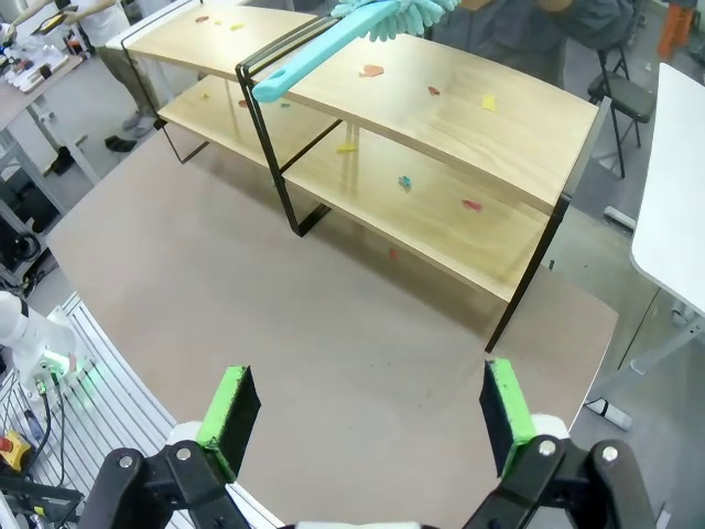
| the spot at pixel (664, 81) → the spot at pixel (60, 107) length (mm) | 4577 |
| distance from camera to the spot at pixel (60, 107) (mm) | 2949 |
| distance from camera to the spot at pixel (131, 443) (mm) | 696 |
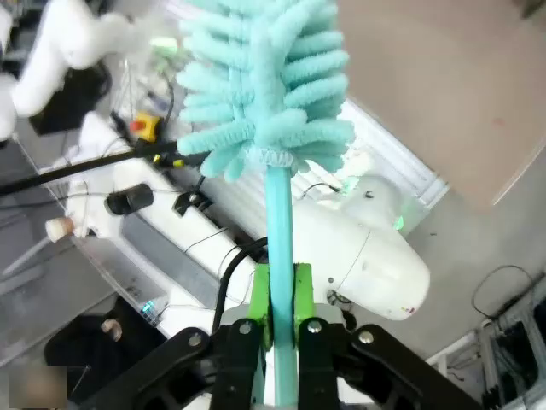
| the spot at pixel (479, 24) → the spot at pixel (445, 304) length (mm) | 1494 |
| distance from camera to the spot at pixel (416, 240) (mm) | 1451 |
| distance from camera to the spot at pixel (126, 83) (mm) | 961 |
